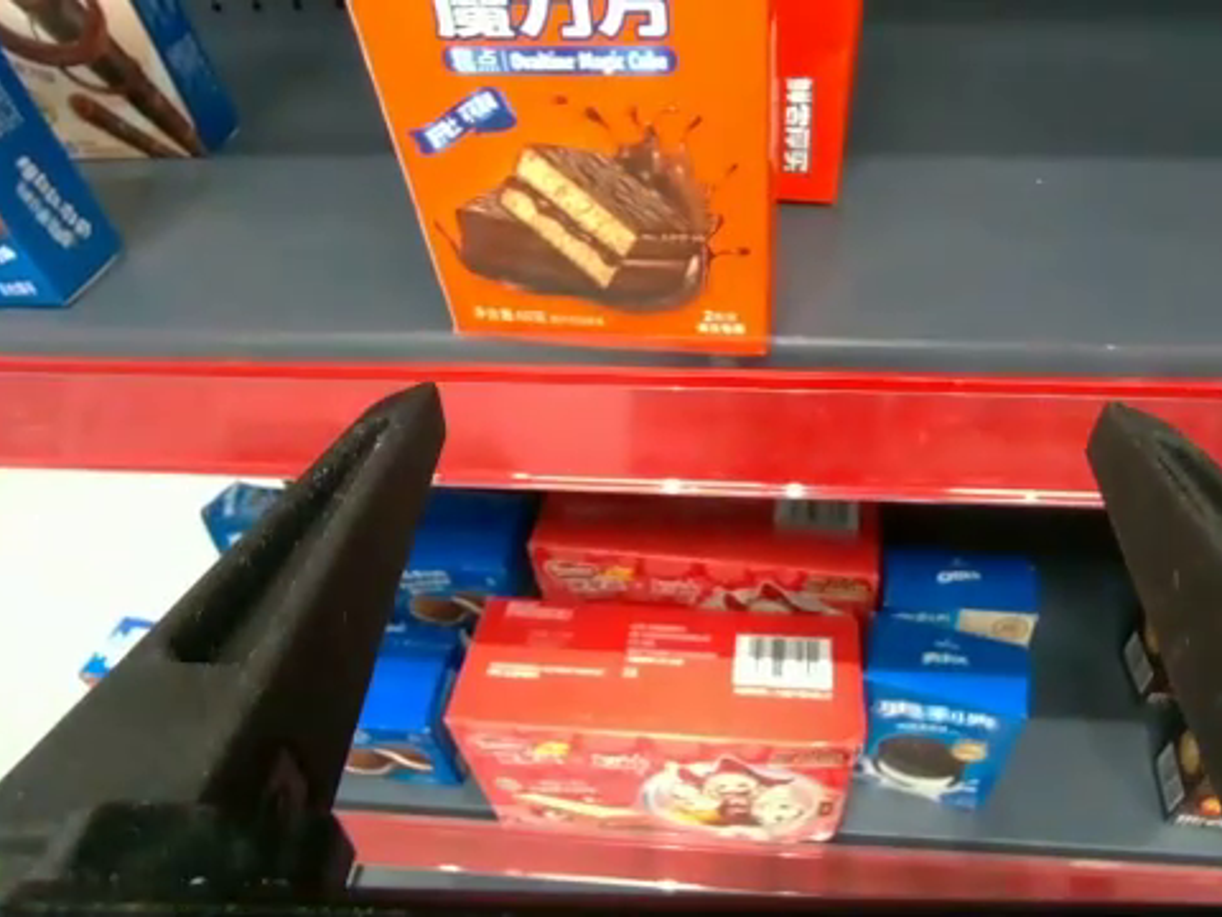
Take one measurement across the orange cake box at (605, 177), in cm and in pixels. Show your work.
True size ≈ 10.5 cm
Edge pixels: (406, 177), (775, 177)
Size in pixels = 775 − 406 = 369 px
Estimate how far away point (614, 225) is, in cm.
23.5
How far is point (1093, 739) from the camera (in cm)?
60.3
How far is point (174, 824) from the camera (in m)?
0.06
